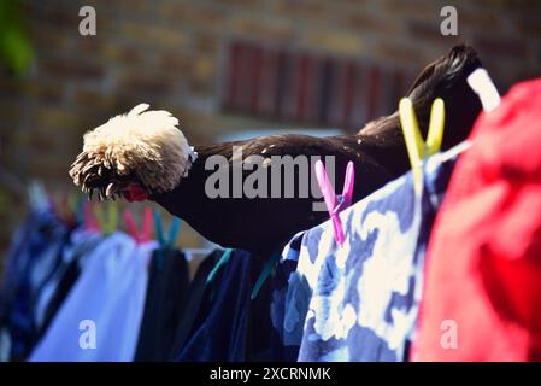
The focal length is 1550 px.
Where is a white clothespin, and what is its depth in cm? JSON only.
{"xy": [484, 89], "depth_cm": 140.3}
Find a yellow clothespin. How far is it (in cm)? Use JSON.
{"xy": [417, 139], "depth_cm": 124.7}
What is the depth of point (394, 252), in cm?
123.6
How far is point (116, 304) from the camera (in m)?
1.995
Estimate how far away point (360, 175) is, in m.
1.492
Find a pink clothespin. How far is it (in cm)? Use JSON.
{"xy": [335, 199], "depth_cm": 141.1}
